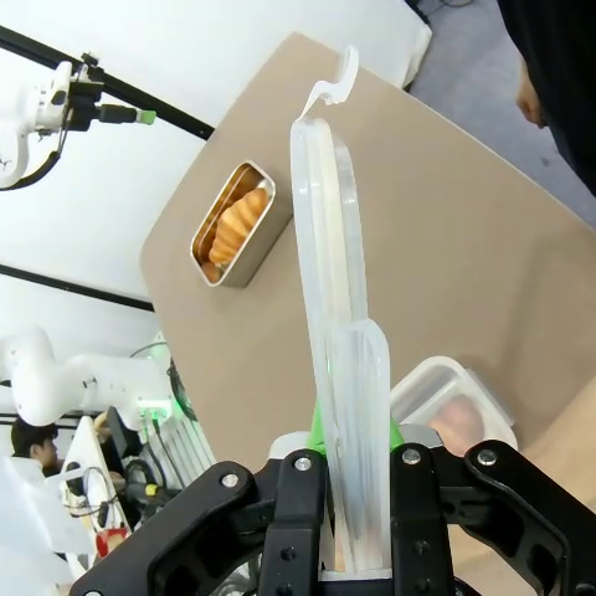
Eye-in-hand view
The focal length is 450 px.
the golden croissant at (239, 217) to the container at (247, 176) dist	73 millimetres
the container at (247, 176) z-depth	687 millimetres
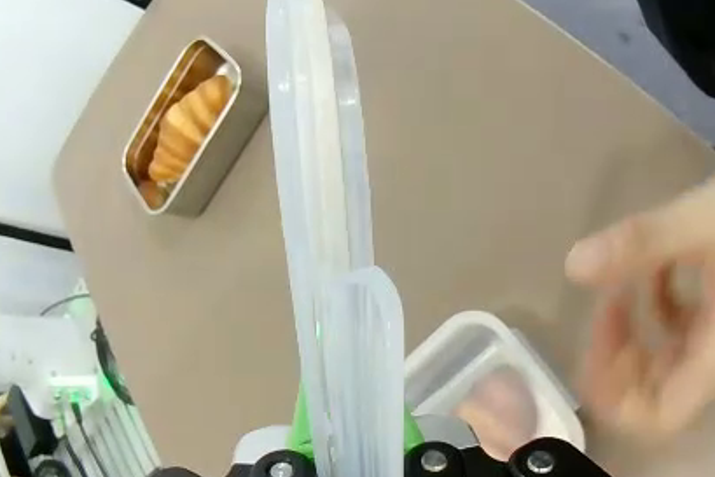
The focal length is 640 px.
the golden croissant at (187, 123) to the container at (203, 58) dist	80 millimetres
the container at (203, 58) z-depth	680 millimetres
